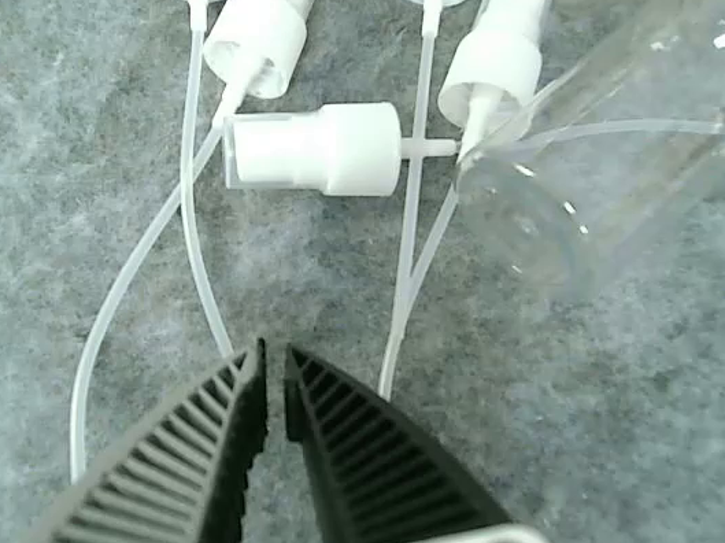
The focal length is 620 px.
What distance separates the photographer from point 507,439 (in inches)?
5.42

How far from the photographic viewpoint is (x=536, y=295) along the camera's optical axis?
5.75 inches

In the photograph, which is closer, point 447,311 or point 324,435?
point 324,435

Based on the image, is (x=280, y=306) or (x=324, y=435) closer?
(x=324, y=435)

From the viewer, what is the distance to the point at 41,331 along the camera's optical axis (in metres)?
0.140

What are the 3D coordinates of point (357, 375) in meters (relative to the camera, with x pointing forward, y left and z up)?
(0.140, 0.001, -0.024)

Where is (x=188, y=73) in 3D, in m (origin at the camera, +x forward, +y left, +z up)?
(0.158, 0.044, 0.050)

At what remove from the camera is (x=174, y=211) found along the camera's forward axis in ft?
0.486

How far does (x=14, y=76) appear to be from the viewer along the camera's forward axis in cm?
15.6

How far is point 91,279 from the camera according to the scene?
0.471 ft

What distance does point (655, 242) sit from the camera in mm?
150

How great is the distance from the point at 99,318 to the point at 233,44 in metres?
0.073

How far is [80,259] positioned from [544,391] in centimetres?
11.2

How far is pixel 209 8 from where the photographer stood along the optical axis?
163mm

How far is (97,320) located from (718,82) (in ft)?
0.534

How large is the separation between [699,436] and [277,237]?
105 millimetres

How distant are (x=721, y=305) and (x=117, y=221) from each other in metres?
0.143

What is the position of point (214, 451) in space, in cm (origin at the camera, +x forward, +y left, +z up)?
(9.6, 2.3, -2.9)

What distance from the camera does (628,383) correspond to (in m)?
0.142

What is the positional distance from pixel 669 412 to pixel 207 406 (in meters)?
0.101
